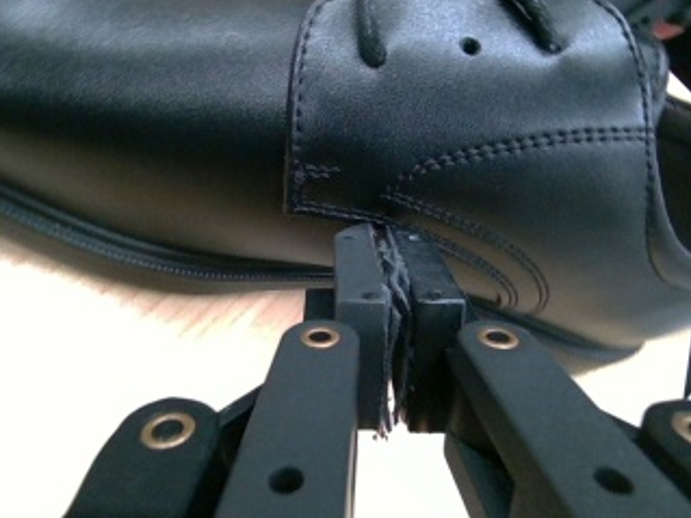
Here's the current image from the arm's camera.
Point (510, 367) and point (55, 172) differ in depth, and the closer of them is point (510, 367).
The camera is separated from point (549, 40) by 12 cm.
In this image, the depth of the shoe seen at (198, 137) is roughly 12 cm.
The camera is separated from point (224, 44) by 12 cm.
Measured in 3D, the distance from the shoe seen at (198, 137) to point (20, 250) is 6 cm.
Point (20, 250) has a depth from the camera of 12 cm.
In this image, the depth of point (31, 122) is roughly 11 cm.
